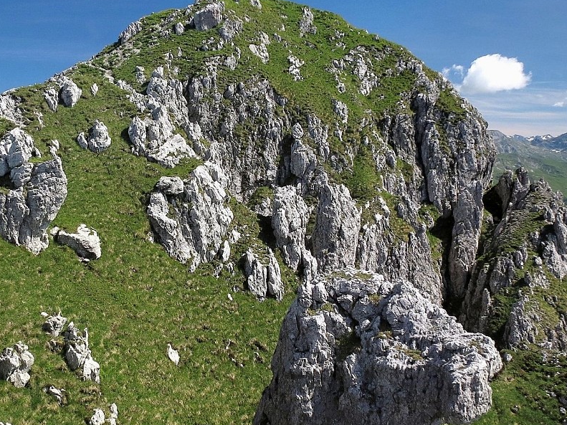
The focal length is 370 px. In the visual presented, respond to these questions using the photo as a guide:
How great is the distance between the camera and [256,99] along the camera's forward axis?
72115mm

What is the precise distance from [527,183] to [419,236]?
2558 cm

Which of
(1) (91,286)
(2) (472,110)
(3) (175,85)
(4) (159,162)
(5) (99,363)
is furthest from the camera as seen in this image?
(2) (472,110)

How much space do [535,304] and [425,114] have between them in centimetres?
4220

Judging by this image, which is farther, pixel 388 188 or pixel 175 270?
pixel 388 188

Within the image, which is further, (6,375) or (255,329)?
(255,329)

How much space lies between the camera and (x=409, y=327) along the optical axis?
80.6 ft

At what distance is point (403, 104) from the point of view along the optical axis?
84.7 metres

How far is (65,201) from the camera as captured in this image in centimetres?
3933

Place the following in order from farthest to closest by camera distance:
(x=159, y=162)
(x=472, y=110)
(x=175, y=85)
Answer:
(x=472, y=110), (x=175, y=85), (x=159, y=162)

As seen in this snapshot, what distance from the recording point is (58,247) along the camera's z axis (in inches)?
1383

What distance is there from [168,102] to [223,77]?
43.0 ft

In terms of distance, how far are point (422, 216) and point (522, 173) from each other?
21165mm

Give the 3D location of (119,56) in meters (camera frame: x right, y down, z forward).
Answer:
(-33.25, -31.44, 70.60)

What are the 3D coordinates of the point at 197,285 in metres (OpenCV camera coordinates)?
(-10.34, 8.62, 42.66)

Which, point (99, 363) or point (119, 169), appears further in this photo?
point (119, 169)

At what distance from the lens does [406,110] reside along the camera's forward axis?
8380 centimetres

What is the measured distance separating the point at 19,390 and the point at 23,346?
3088mm

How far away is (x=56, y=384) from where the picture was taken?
2446cm

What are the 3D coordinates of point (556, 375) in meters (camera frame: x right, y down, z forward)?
(25.82, 15.85, 40.81)

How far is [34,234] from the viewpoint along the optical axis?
3364 centimetres

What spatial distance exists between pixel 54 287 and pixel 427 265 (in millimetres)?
62779

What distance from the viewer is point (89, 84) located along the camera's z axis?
5684 cm
